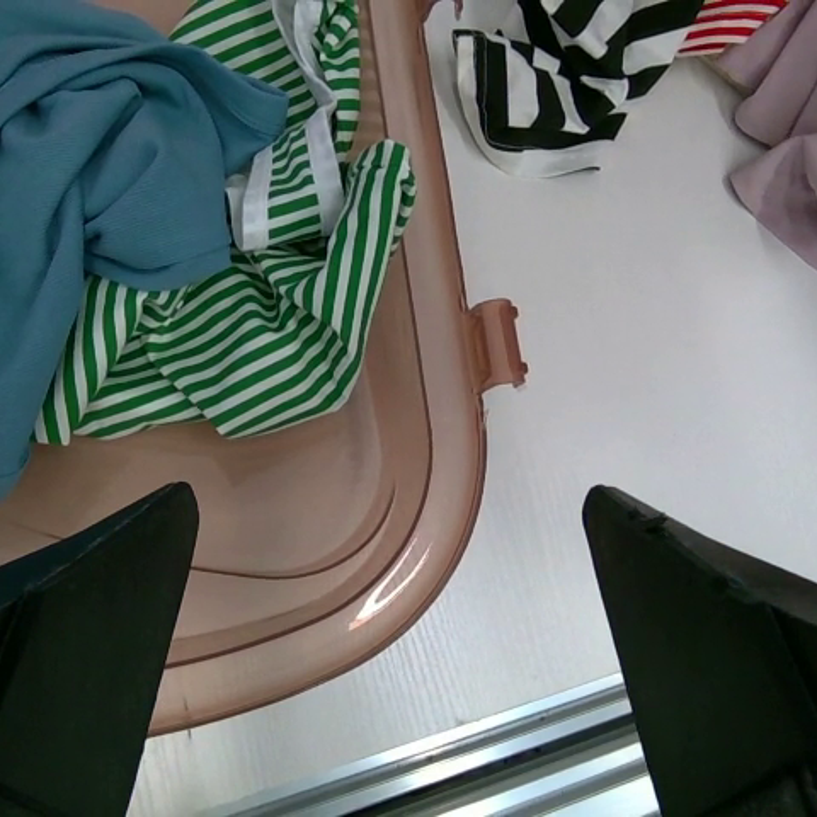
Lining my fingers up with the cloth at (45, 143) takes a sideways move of 150 mm to the left.
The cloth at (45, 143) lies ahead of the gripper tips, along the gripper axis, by 183 mm.
